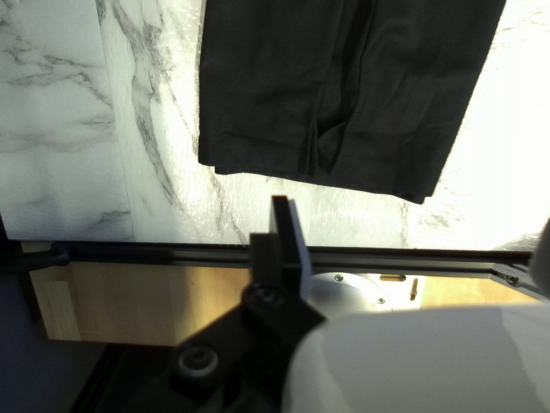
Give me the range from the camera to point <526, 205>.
The distance between the lens and point <526, 205> is 45.2 cm.
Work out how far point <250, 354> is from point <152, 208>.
The segment joining point <250, 354> and point <152, 208> has a length of 39.4 cm.
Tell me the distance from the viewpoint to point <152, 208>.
The distance between the lens and point <152, 208> is 47.1 cm.
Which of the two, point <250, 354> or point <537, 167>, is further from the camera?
For point <250, 354> versus point <537, 167>, the deeper object is point <537, 167>.
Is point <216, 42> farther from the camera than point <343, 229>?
Nope
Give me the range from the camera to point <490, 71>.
Point <490, 71> sits 40.2 cm from the camera.
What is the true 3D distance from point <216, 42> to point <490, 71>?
From point <216, 42> to point <490, 71> it is 23.9 cm.
